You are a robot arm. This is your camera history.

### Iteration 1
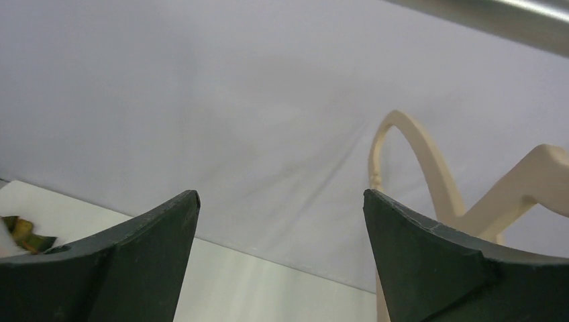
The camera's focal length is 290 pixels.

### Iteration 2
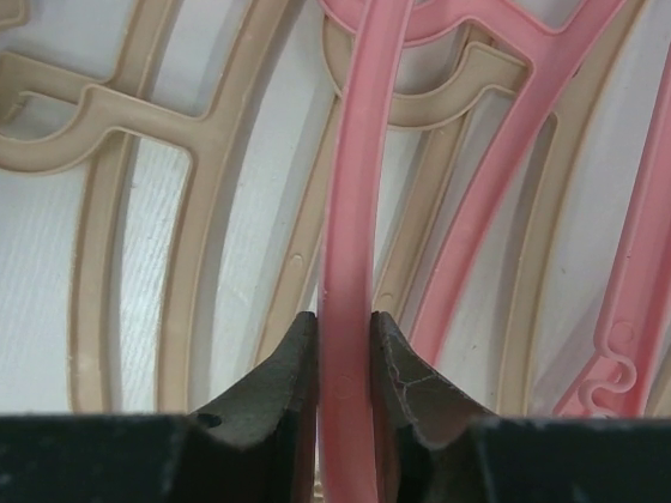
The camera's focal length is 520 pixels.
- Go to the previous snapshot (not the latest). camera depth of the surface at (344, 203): 47.4 centimeters

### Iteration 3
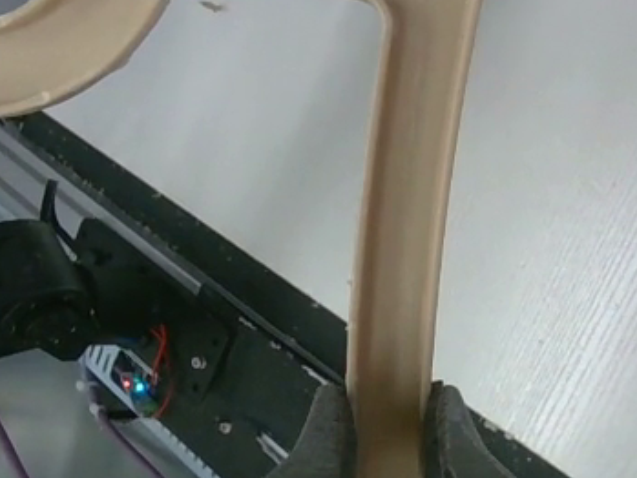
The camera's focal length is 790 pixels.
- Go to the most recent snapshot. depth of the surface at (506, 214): 46.4 centimeters
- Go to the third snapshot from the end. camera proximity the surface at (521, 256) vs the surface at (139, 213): the surface at (521, 256)
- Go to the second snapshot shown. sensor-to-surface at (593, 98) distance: 23.8 centimeters
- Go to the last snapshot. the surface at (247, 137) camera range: 60.2 centimeters
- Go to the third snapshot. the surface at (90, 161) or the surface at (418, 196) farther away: the surface at (90, 161)
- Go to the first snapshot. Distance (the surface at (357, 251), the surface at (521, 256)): 50.3 centimeters
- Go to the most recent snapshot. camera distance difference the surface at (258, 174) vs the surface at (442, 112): 46.2 centimeters
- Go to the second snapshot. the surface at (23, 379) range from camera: 25.5 centimeters
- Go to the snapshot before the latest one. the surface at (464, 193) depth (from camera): 23.7 centimeters
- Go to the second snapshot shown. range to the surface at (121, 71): 24.0 centimeters
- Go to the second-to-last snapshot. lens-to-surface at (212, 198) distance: 24.0 centimeters
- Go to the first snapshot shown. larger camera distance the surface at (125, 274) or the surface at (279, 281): the surface at (279, 281)
